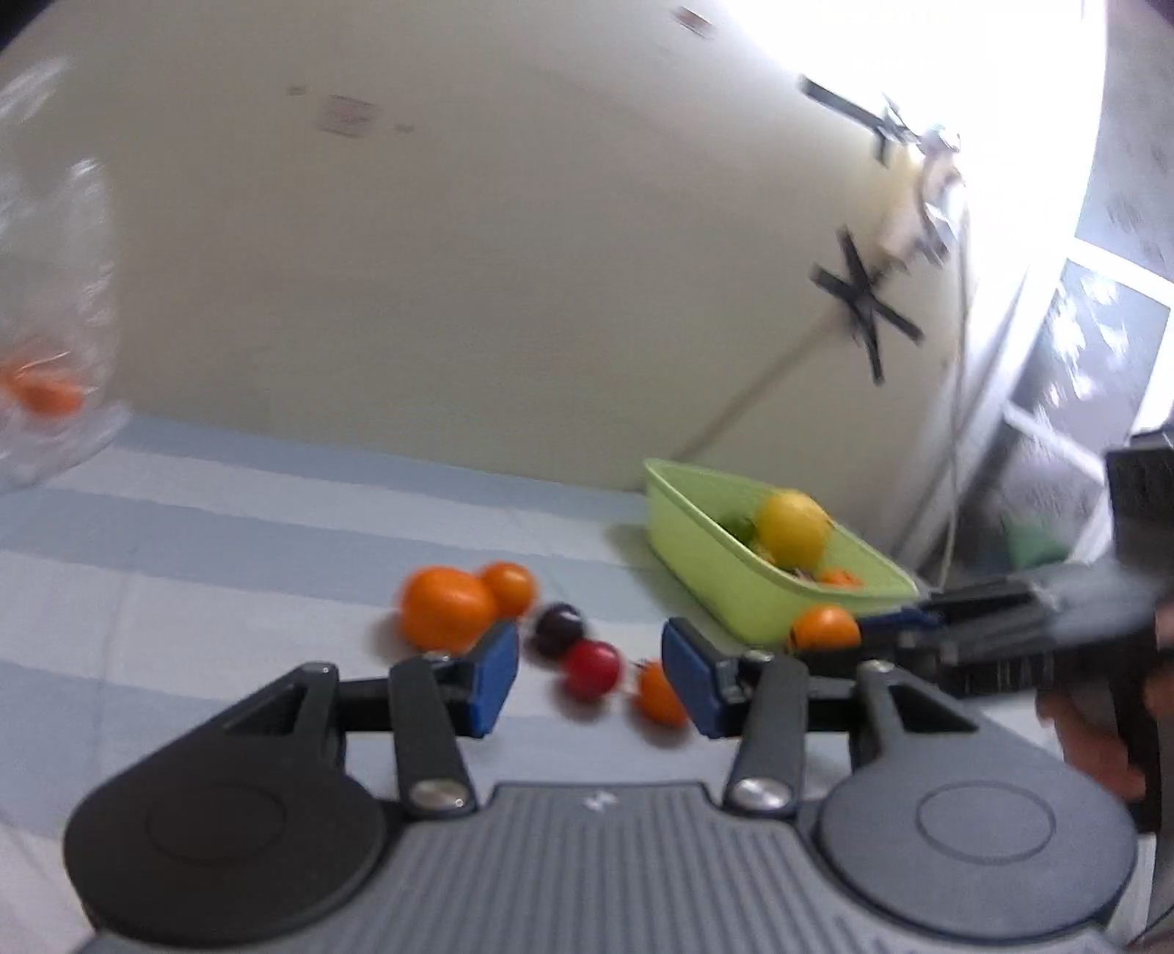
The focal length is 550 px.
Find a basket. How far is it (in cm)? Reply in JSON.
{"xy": [740, 580], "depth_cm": 29.3}
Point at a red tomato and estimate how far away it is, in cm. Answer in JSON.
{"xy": [591, 668], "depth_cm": 21.2}
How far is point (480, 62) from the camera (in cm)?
26.2
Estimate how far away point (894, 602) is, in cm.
32.2
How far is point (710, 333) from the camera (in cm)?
45.4
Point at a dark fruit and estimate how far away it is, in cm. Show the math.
Position in the image: (558, 628)
Edge pixels: (532, 651), (579, 610)
Size in pixels = √((579 − 532)² + (651 − 610)²) = 62 px
Physical size ≈ 2.8 cm
Depth = focal length × physical size / size in pixels = 550 × 2.8 / 62 = 24.8 cm
